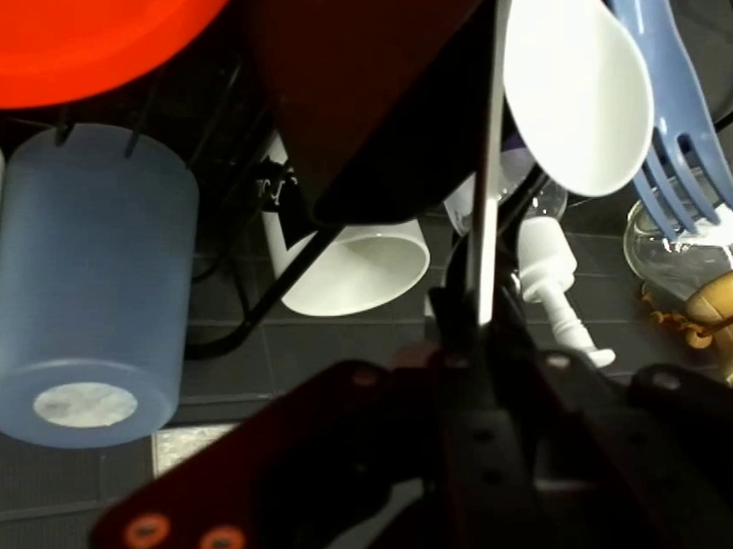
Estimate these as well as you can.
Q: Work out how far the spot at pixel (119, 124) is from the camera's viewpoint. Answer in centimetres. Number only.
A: 27.6
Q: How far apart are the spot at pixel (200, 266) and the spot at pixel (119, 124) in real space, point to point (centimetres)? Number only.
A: 10.6
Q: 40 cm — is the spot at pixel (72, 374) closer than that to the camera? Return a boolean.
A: True
